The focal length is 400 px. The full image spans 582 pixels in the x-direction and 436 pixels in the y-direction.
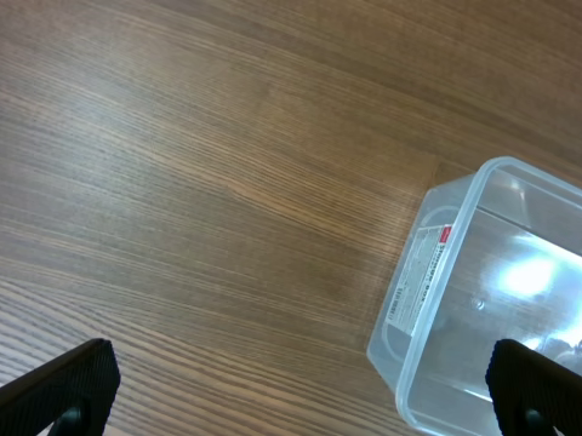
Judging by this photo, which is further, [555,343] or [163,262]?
[555,343]

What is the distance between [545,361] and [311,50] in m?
0.313

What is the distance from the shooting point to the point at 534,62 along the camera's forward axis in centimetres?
36.4

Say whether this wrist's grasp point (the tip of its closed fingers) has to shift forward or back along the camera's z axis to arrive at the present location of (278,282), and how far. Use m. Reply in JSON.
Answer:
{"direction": "forward", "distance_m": 0.230}

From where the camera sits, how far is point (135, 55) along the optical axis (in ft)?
1.035

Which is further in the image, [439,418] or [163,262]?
[439,418]

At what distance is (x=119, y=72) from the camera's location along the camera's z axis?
1.029 feet

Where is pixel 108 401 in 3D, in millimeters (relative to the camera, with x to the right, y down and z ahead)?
(-43, 43, 94)

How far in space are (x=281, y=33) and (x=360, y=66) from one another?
7.3cm

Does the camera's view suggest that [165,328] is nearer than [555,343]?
Yes

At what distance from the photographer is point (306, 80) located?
333 mm

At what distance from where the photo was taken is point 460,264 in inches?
13.65

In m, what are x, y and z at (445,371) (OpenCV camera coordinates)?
(0.137, 0.136, 0.342)

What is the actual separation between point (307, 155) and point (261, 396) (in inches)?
7.95

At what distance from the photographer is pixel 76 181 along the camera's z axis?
0.306m

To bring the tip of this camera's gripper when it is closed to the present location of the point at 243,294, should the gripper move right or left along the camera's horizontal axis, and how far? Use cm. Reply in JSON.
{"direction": "left", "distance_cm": 4.1}

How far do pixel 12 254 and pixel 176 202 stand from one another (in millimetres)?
124

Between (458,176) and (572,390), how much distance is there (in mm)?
310

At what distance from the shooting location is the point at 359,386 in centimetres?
33.2

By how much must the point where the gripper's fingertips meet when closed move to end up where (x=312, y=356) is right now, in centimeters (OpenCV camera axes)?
(1.5, 8.2, 23.2)

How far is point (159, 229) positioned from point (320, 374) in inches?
6.99

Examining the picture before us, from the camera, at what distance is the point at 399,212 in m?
0.341

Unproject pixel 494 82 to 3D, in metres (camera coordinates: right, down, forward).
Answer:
(0.189, -0.126, 0.357)

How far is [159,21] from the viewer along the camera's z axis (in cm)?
31.9

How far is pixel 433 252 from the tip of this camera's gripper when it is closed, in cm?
19.9
